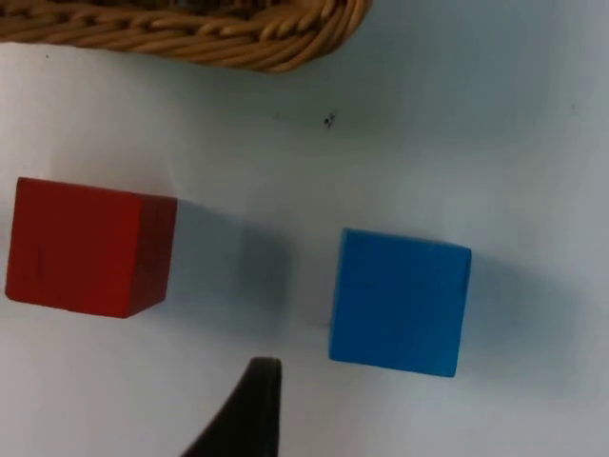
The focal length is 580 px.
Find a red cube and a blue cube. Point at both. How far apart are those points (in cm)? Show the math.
Red cube: at (91, 247), depth ≈ 22.7 cm
Blue cube: at (401, 294), depth ≈ 22.2 cm
Difference in the image plane ≈ 12.1 cm
Depth difference = 22.7 − 22.2 = 0.5 cm
Straight-line distance = √(difference in the image plane² + depth difference²) = √(12.1² + 0.5²) = 12.1 cm
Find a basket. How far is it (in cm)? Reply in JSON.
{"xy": [263, 35], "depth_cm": 20.2}
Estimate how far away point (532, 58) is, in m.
0.264
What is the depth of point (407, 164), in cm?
26.9
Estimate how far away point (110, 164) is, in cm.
27.7
